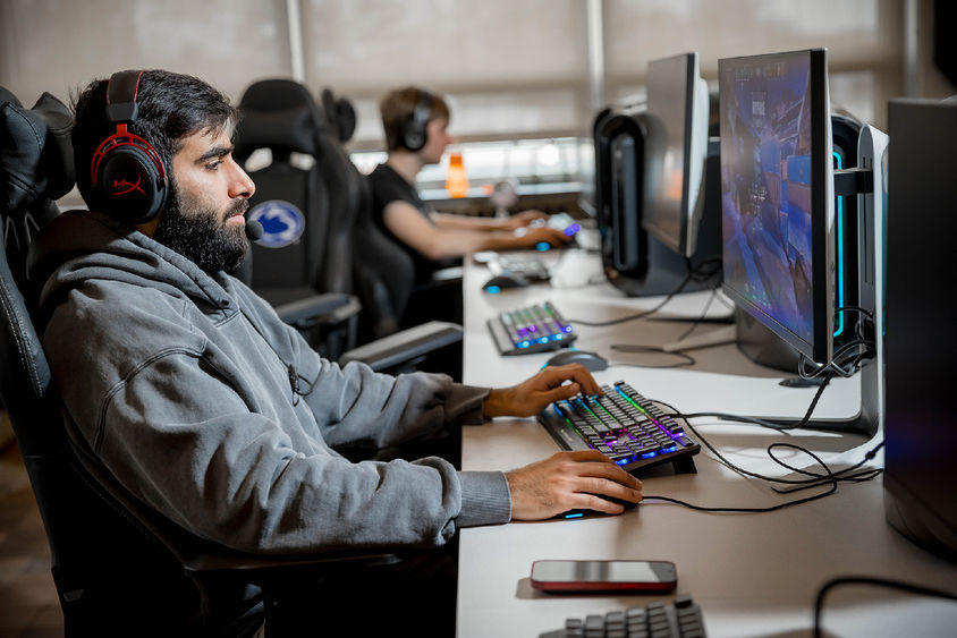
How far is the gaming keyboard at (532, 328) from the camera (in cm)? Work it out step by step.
Endpoints: (494, 344), (570, 324)
Real size ≈ 16.0 cm
Apparent size = √((570 − 494)² + (344 − 324)²) = 79 px
Focal length ≈ 980 px
Depth = focal length × real size / apparent size = 980 × 16.0 / 79 = 198.5 cm
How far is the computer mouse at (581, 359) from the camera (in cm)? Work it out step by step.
Endpoints: (547, 360), (608, 366)
Real size ≈ 10.7 cm
Apparent size = √((608 − 547)² + (366 − 360)²) = 61 px
Depth = focal length × real size / apparent size = 980 × 10.7 / 61 = 171.9 cm
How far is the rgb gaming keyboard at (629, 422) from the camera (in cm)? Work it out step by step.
Endpoints: (538, 415), (695, 471)
Real size ≈ 23.0 cm
Apparent size = √((695 − 538)² + (471 − 415)²) = 167 px
Depth = focal length × real size / apparent size = 980 × 23.0 / 167 = 135.0 cm
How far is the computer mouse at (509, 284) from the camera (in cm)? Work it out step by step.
Endpoints: (482, 287), (526, 278)
Real size ≈ 12.1 cm
Apparent size = √((526 − 482)² + (287 − 278)²) = 45 px
Depth = focal length × real size / apparent size = 980 × 12.1 / 45 = 263.5 cm
